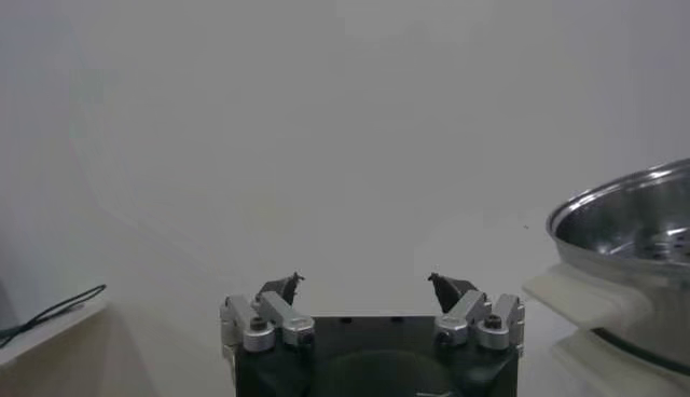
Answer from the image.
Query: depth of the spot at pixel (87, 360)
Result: 64.2 centimetres
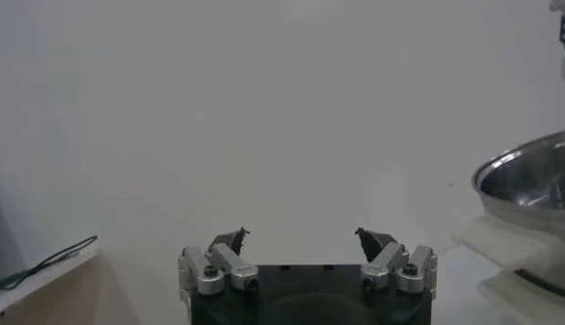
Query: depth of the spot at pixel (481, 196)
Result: 28.6 centimetres
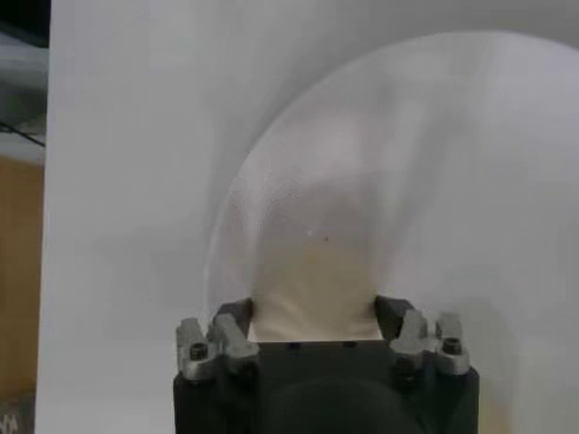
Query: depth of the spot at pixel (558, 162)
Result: 23.7 centimetres
